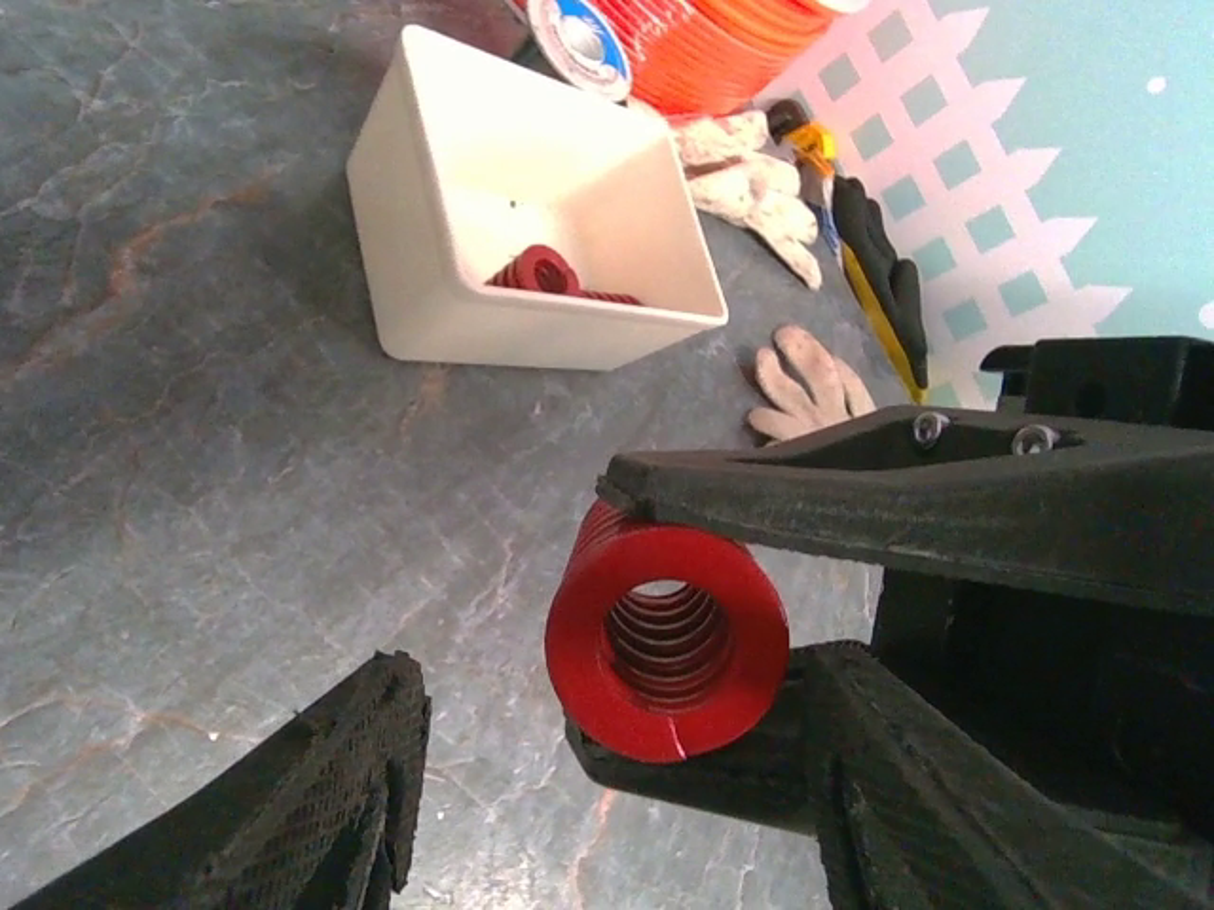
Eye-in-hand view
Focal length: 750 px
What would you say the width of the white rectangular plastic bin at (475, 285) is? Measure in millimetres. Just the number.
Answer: 157
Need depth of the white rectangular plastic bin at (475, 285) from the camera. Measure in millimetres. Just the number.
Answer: 248
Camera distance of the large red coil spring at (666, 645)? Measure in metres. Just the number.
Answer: 0.108
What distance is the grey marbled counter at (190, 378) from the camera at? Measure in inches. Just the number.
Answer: 9.6
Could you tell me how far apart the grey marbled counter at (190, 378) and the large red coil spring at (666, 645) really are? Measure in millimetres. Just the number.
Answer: 216
